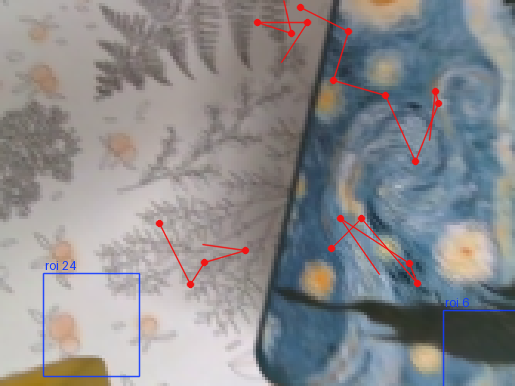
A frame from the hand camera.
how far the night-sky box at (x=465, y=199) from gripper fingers about 13.3 cm
